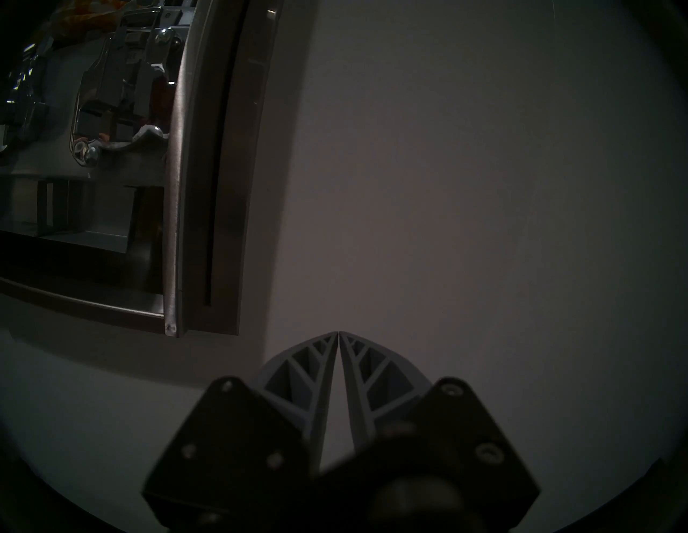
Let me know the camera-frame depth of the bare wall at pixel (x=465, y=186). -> Around 22 cm.
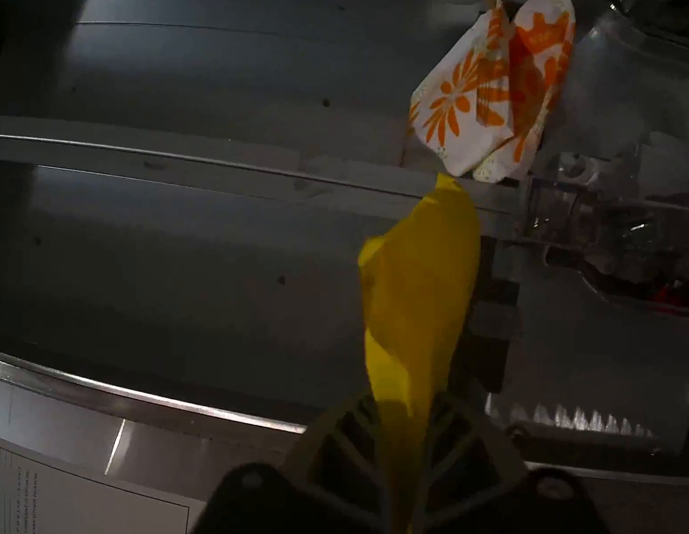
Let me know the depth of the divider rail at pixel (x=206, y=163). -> Around 21 cm.
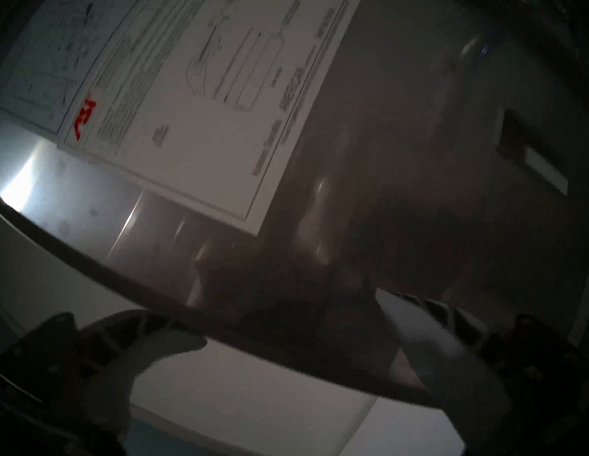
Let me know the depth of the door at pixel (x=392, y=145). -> Around 12 cm.
